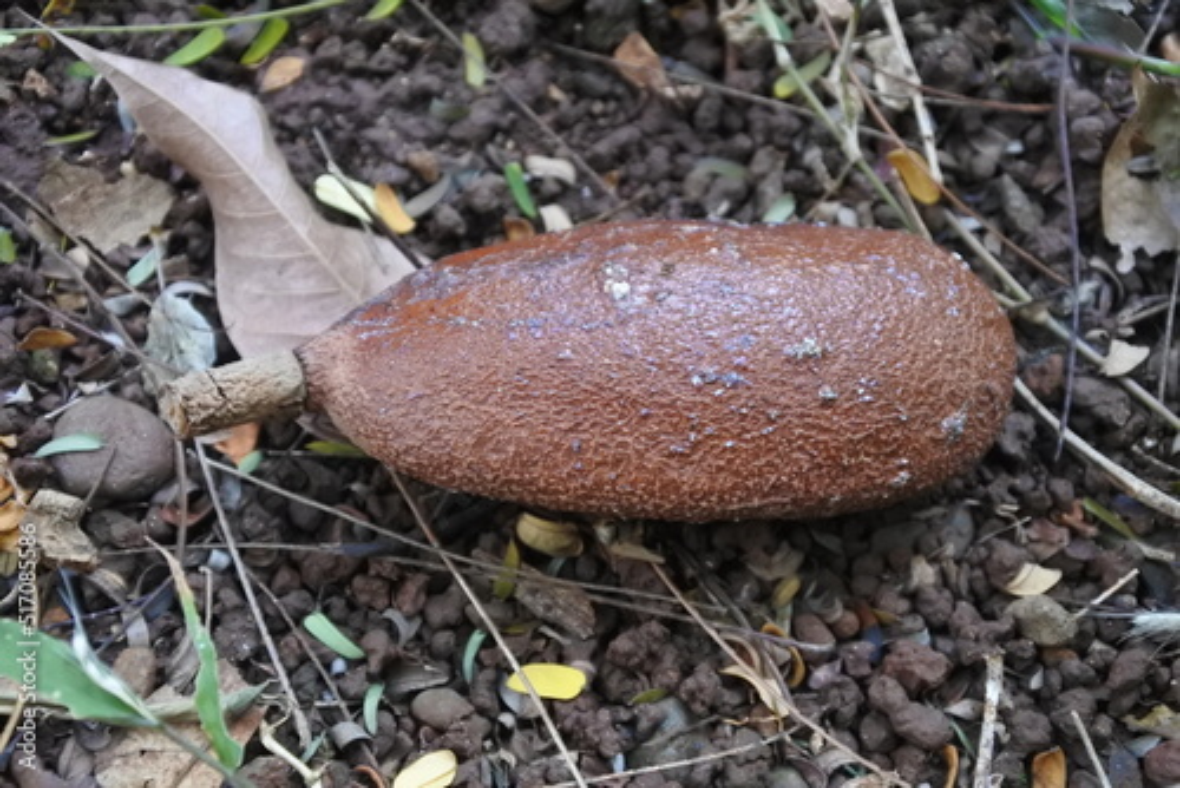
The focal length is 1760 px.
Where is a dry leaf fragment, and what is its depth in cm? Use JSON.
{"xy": [253, 206], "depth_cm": 33.5}
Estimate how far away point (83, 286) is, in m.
0.34
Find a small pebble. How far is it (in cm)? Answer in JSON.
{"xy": [126, 447], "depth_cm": 32.4}
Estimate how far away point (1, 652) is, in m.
0.29
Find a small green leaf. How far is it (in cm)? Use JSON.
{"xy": [206, 673], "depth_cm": 27.1}
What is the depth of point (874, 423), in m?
0.30
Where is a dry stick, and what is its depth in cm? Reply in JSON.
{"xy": [253, 600], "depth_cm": 31.8}
